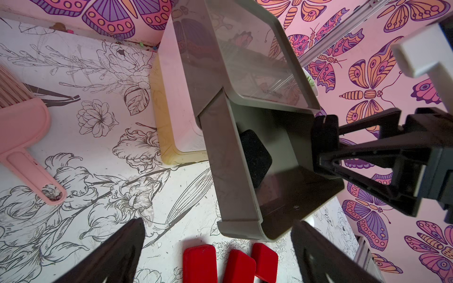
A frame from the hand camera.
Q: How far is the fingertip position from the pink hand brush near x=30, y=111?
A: The fingertips are 29.7 centimeters from the pink hand brush near x=30, y=111.
